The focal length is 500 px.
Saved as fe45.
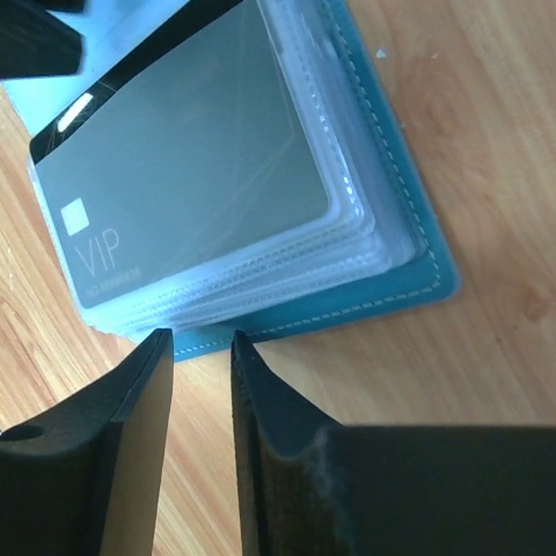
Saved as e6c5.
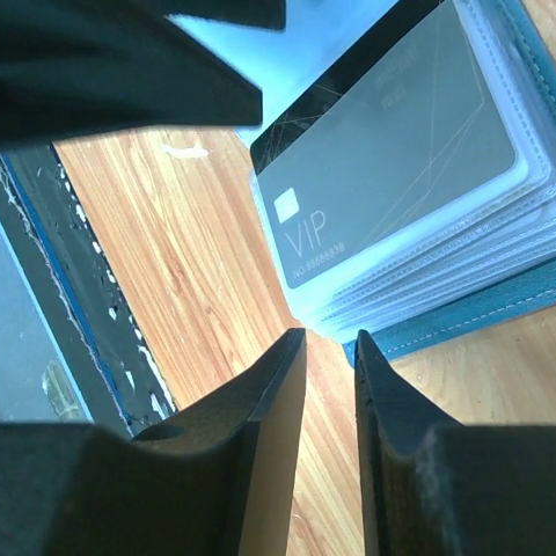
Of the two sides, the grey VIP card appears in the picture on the right.
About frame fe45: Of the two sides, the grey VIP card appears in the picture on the left.
